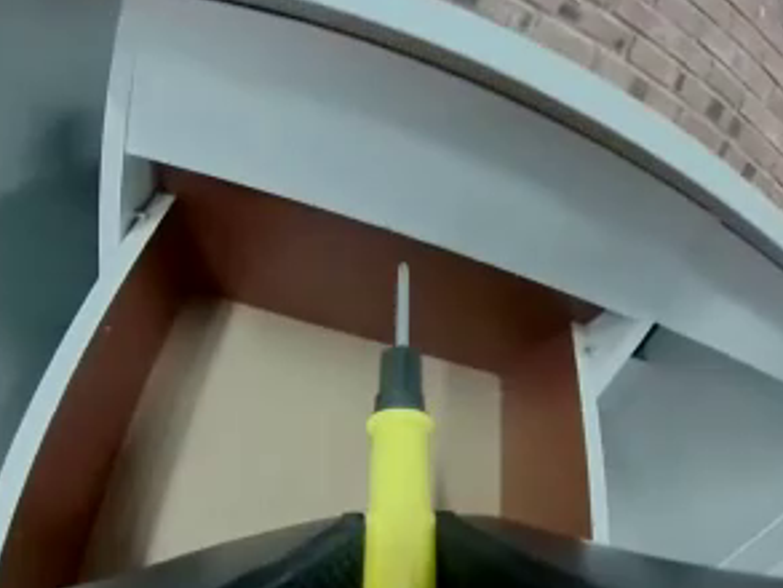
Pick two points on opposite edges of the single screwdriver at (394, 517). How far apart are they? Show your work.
True span ≈ 1.7 cm
Endpoints: (367, 517), (434, 517)
Span in pixels = 434 - 367 = 67 px
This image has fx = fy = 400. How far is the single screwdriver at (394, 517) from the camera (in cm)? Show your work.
Distance from the camera = focal length * true span / span in pixels = 400 * 1.7 / 67 = 10.1 cm
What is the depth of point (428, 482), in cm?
10.3
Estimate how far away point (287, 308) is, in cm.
30.1
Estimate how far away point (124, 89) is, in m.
0.14
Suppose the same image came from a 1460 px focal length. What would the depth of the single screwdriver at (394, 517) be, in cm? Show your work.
Distance from the camera = focal length * true span / span in pixels = 1460 * 1.7 / 67 = 37.0 cm
